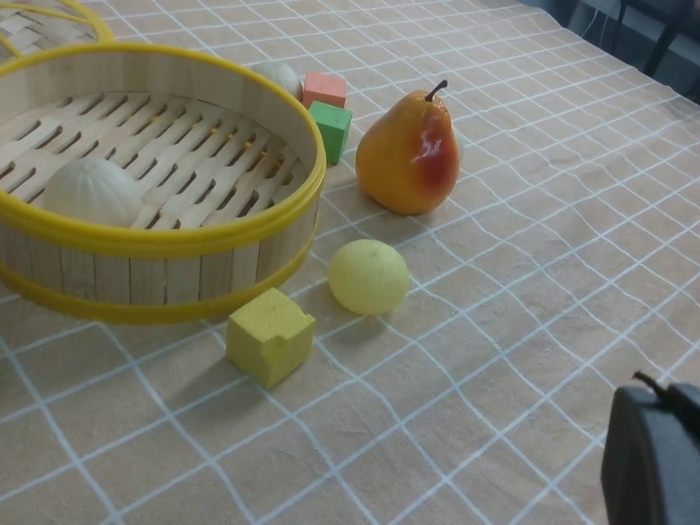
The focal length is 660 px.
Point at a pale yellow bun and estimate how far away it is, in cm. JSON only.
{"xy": [367, 276], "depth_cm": 42.2}
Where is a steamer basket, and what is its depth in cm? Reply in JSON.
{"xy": [146, 241], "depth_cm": 35.0}
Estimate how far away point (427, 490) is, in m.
0.357
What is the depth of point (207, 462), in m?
0.336
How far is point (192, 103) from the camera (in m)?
0.505
